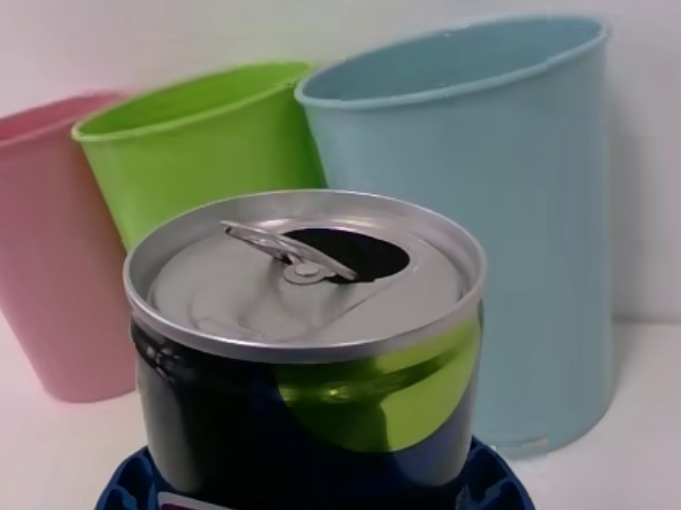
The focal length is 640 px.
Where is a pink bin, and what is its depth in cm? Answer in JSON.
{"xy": [29, 209], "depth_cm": 44.7}
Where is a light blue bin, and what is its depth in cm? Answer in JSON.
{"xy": [509, 134], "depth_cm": 27.9}
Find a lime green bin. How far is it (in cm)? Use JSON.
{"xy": [150, 160], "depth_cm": 35.5}
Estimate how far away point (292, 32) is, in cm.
45.5
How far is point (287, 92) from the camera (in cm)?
36.2
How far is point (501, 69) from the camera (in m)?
0.392
